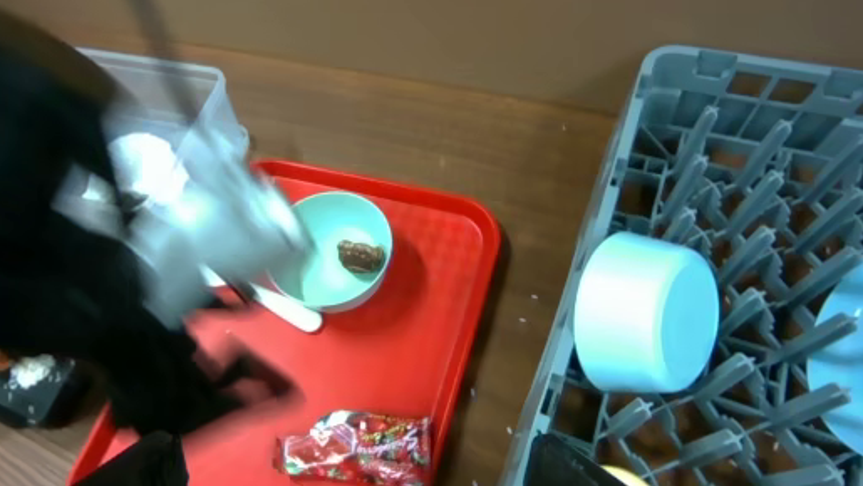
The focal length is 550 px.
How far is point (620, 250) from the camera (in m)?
0.37
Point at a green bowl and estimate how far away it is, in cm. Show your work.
Location: (322, 275)
Opposite edges: (317, 309), (355, 194)
Apparent size = √((355 - 317)² + (309 - 194)²) = 121 px
Real size ≈ 11.6 cm
Depth = focal length · real size / apparent size = 550 · 11.6 / 121 = 52.7 cm
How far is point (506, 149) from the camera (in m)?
0.57
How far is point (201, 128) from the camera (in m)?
0.53
